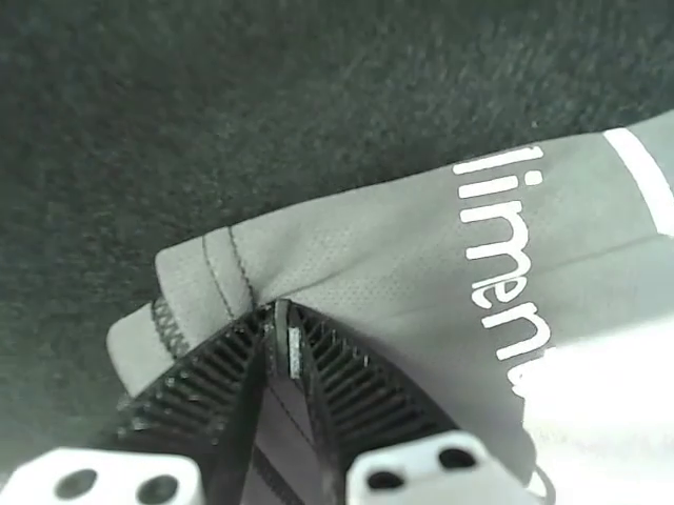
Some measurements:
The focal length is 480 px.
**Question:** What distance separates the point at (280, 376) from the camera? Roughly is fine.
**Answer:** 144 millimetres

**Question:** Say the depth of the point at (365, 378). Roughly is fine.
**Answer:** 115 millimetres

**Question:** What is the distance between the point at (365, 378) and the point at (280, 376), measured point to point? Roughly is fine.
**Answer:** 37 millimetres

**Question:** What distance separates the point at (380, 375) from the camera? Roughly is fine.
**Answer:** 116 millimetres

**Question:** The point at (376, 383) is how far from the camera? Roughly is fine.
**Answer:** 113 millimetres

